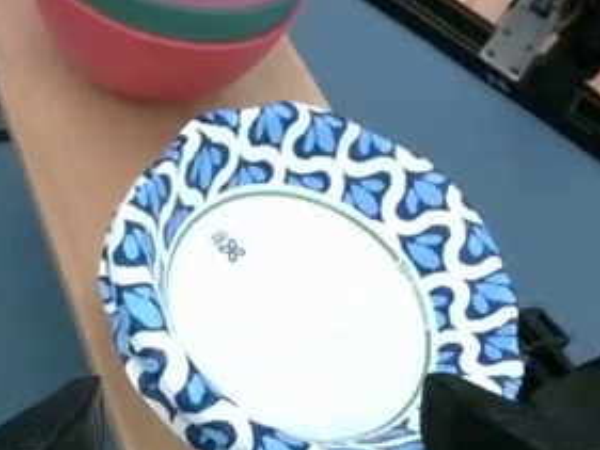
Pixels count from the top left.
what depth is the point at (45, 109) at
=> 352 mm.
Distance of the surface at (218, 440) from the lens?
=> 227 mm.
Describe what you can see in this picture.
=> A plate with a blue and white patterned rim is held between dark gripper fingers over a light-wood surface, with a stack of colourful bowls nearby.
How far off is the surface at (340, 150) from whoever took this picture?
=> 344 mm.
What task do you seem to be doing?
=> You seem to be picking up or placing a patterned plate on a wooden surface.
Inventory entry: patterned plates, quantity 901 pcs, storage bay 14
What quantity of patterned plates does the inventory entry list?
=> 901 pcs
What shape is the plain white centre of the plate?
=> Round
